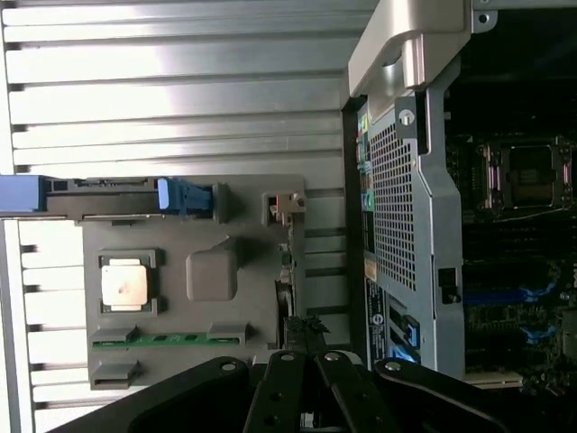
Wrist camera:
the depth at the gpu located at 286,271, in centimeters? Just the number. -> 28.4
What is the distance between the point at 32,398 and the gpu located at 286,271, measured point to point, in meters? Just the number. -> 0.306
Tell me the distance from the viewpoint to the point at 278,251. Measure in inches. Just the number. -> 14.0
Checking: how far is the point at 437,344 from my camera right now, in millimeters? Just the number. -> 193
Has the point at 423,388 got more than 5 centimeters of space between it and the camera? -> Yes.
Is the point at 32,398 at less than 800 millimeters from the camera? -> Yes.
